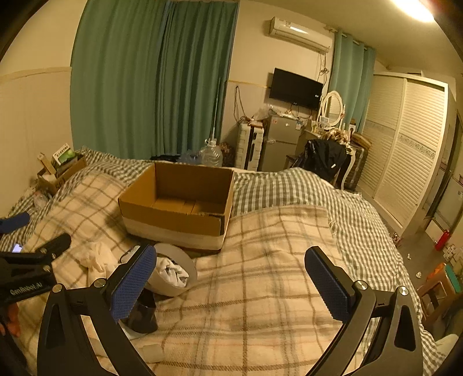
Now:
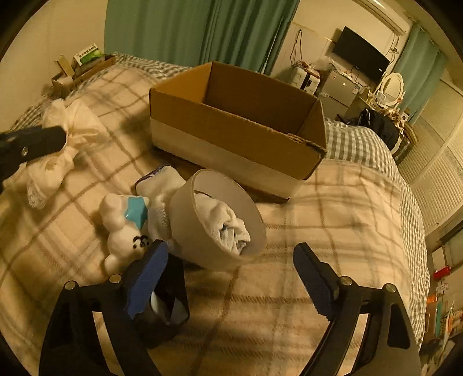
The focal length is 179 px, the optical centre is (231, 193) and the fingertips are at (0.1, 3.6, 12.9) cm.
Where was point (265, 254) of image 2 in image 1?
[200, 283]
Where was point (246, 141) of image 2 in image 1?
[177, 222]
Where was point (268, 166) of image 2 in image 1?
[196, 233]
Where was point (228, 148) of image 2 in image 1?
[170, 228]
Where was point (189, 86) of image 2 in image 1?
[142, 188]
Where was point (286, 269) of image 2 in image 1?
[210, 289]
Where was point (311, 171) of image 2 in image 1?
[221, 229]
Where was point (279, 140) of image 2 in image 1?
[195, 217]
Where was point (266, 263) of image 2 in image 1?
[200, 288]
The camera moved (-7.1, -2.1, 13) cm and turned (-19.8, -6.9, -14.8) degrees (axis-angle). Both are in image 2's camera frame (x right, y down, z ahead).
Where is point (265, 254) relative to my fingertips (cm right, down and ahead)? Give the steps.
In image 1: (200, 283)
Lens distortion: too large to triangulate
Depth by eye ~ 15.9 cm
Right of the camera ~ 3.2 cm
Down from the camera ~ 5.7 cm
Offset = (right, down, depth) - fingertips = (3.2, 5.7, 15.9) - (0.1, 3.6, 12.9) = (3.1, 2.1, 3.0) cm
Would the fingertips close on that exact spot? no
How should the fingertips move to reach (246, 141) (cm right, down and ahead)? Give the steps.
In image 1: (177, 222)
Lens distortion: too large to triangulate
Depth by eye ~ 18.1 cm
Right of the camera ~ 1.5 cm
Down from the camera ~ -5.5 cm
Offset = (right, down, depth) - fingertips = (1.5, -5.5, 18.1) - (0.1, 3.6, 12.9) = (1.4, -9.1, 5.2) cm
Would the fingertips close on that exact spot? no
